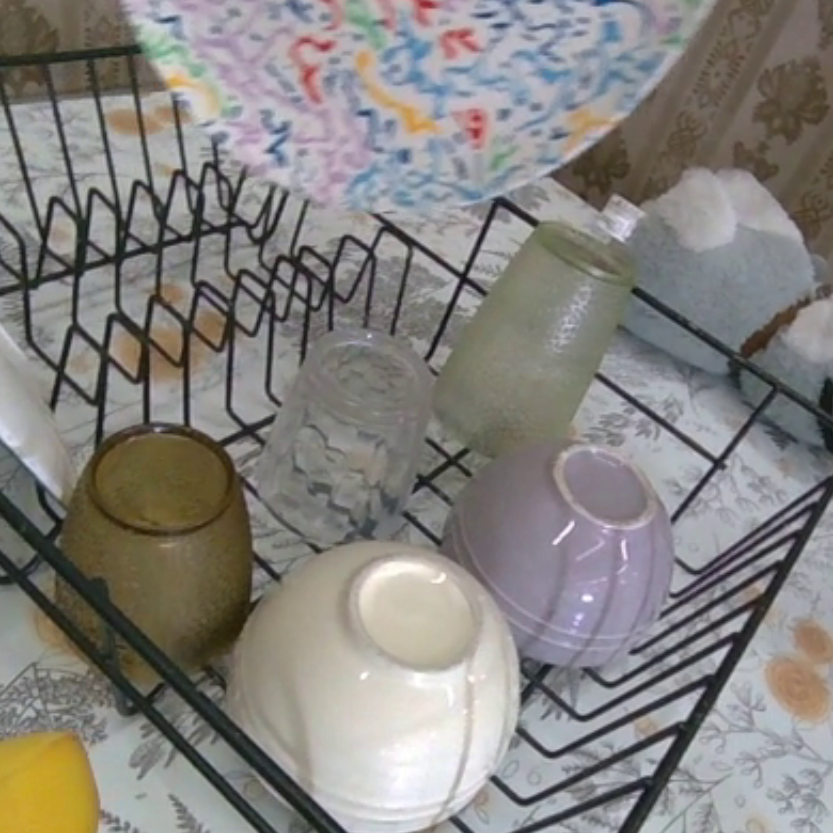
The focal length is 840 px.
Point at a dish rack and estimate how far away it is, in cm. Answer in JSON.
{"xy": [58, 240], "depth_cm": 50.7}
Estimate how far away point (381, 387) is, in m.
0.358
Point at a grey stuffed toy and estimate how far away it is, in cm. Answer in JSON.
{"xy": [718, 246], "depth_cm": 58.9}
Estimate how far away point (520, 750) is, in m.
0.373
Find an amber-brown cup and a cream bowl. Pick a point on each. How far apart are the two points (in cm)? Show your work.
Amber-brown cup: at (156, 522), depth: about 26.8 cm
Cream bowl: at (376, 671), depth: about 27.8 cm
Offset in the image plane: about 8.6 cm
Depth offset = 27.8 - 26.8 = 1.0 cm
Distance = sqrt(offset in the image plane^2 + depth offset^2) = sqrt(8.6^2 + 1.0^2) = 8.7 cm
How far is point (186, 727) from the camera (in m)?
0.331
